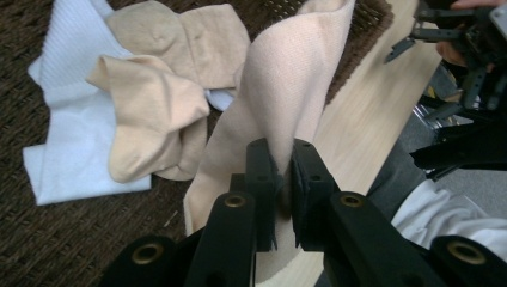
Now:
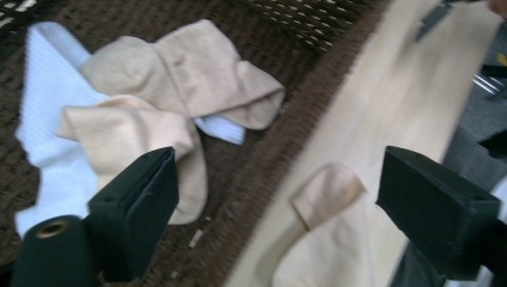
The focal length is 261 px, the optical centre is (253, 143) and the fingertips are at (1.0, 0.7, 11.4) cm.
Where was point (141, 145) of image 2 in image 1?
[166, 104]
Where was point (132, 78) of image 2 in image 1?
[156, 41]
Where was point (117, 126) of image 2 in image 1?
[146, 82]
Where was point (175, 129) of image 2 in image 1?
[195, 96]
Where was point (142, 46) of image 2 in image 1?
[169, 13]
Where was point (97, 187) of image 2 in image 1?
[114, 136]
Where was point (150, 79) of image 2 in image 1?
[171, 46]
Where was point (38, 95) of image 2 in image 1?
[64, 37]
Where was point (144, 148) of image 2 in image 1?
[167, 107]
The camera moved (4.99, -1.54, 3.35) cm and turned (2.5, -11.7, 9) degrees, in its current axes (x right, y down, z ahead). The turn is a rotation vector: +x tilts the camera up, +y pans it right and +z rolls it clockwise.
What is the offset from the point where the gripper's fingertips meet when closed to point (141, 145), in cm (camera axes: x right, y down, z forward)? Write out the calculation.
Same point in image 1: (166, 104)
Lens distortion: small
With the camera's turn undone = (166, 104) rotated by (-2.5, 11.7, -9) degrees = (218, 126)
Shift in x = 218 - 141 = 77 px
Pixels from centre = 218 - 253 = -35 px
Depth = (focal length · move right - pixels from centre · move ahead) / shift = (261 · 4.99 - (-35) · 3.35) / 77 = (1302.39 - (-117.25)) / 77 = 1419.64 / 77 = 18.4 cm
Right of the camera = (x - centre x) · depth / focal length = (141 - 253) · 18.4 / 261 = -7.9 cm
Down from the camera = (y - centre y) · depth / focal length = (145 - 143) · 18.4 / 261 = 0.1 cm
Offset = (right, down, depth) - fingertips = (-7.9, 0.1, 18.4) - (1.0, 0.7, 11.4) = (-8.9, -0.6, 7.0) cm
Between the fingers? no
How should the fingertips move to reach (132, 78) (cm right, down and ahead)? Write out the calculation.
Same point in image 1: (156, 41)
Lens distortion: small
With the camera's turn undone = (156, 41) rotated by (-2.5, 11.7, -9) degrees = (201, 70)
Shift in x = 201 - 132 = 69 px
Pixels from centre = 201 - 253 = -52 px
Depth = (focal length · move right - pixels from centre · move ahead) / shift = (261 · 4.99 - (-52) · 3.35) / 69 = (1302.39 - (-174.2)) / 69 = 1476.59 / 69 = 21.4 cm
Right of the camera ≈ -10.0 cm
Down from the camera ≈ -5.4 cm
Offset = (right, down, depth) - fingertips = (-10.0, -5.4, 21.4) - (1.0, 0.7, 11.4) = (-11.0, -6.1, 10.0) cm
Between the fingers? no
